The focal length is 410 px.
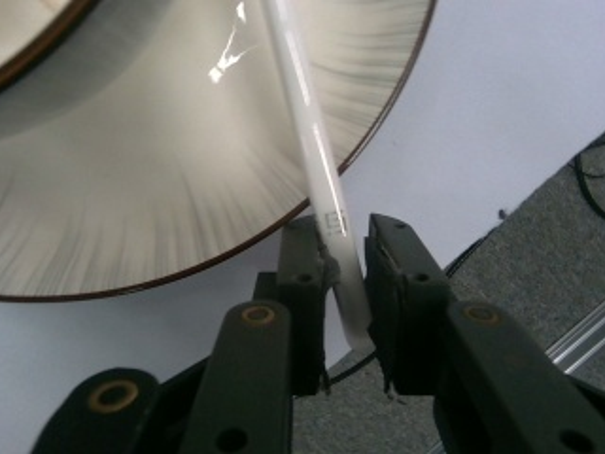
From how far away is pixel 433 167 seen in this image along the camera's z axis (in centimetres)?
13.4

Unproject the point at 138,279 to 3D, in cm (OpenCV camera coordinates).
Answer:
(-4.0, 1.3, 10.0)

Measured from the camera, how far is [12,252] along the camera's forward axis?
0.105m

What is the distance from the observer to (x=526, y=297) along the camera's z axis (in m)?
0.905

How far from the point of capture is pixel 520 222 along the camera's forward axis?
2.851ft

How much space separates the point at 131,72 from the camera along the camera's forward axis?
11.0 cm

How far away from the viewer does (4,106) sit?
105 millimetres

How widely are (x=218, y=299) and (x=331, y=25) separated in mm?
89

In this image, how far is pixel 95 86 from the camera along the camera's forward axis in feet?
0.358

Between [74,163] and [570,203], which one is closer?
[74,163]

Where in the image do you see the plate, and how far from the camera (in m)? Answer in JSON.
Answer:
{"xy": [101, 190], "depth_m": 0.112}

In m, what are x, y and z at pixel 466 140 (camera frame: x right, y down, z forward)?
(0.053, -0.028, 0.133)

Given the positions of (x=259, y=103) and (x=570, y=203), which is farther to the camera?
(x=570, y=203)

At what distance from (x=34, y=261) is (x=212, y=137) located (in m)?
0.055

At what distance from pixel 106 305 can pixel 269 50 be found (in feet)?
0.302

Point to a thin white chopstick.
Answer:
(307, 142)

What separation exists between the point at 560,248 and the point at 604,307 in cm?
19.3

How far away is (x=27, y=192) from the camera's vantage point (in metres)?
0.110

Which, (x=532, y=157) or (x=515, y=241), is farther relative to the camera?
(x=515, y=241)
